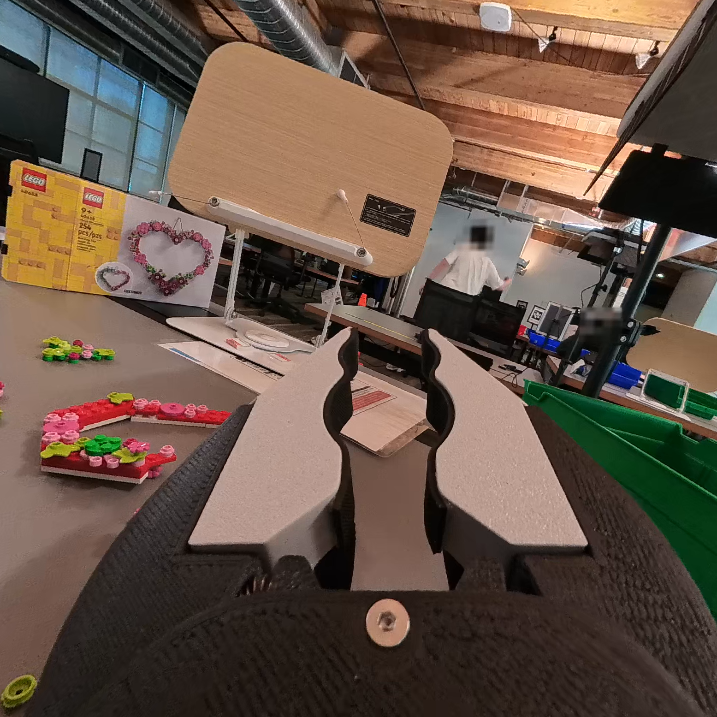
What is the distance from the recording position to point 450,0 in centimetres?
293.3

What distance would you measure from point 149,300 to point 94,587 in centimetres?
61.2

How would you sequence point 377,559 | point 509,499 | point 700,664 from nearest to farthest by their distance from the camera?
point 700,664 → point 509,499 → point 377,559

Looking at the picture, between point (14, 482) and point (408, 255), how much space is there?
0.436 metres

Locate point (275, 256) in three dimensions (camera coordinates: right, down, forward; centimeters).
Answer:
(-93.2, -118.5, 447.0)

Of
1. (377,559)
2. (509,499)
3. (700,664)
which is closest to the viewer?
(700,664)

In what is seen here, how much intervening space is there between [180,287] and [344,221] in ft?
0.967

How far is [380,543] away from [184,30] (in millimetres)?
6638

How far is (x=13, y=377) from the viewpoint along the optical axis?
0.961ft

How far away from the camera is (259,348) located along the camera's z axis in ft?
1.685

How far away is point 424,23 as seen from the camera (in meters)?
3.896

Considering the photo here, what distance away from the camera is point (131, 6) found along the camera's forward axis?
180.52 inches

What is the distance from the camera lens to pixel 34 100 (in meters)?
4.917

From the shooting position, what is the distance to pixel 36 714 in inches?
1.92

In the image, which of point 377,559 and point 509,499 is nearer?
point 509,499

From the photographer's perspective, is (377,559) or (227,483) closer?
(227,483)

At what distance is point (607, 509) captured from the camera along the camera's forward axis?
64 millimetres

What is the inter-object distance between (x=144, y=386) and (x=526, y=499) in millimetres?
341

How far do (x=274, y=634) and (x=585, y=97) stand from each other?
5.016m

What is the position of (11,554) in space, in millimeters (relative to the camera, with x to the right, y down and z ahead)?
(-141, 81, 165)

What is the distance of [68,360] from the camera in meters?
0.342

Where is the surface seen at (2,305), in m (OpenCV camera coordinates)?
(-0.360, -0.053, 0.418)
